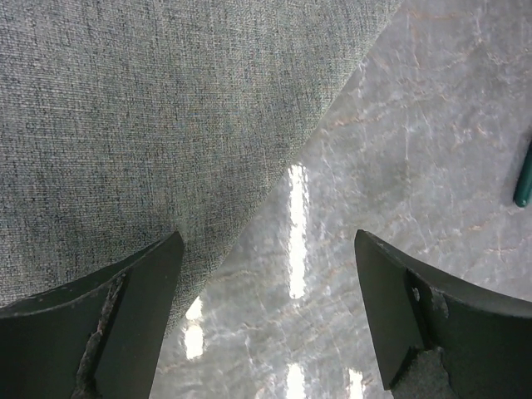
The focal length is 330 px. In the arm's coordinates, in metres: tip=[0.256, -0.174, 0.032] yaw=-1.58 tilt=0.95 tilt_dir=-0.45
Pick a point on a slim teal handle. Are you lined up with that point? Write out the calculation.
Slim teal handle: pixel (519, 201)
Spot straight below the gripper: (243, 234)
Gap right in the image ≈ 0.303 m
Gap up in the image ≈ 0.008 m
Image right, in the arm's axes = (cos(yaw), sin(yaw)) = (cos(-1.58), sin(-1.58)) = (-0.009, -1.000)
Image up, in the arm's axes = (-sin(yaw), cos(yaw)) = (1.000, -0.009)
Move = gap right · image right + gap up · image up = 0.303 · (-0.009, -1.000) + 0.008 · (1.000, -0.009) = (0.005, -0.303) m
Goal = tip + move = (0.256, -0.174) + (0.005, -0.303) = (0.261, -0.477) m
Distance to move = √(0.005² + (-0.303)²) = 0.303 m
Lined up (within 0.02 m)? 0.303 ≥ 0.02, so no
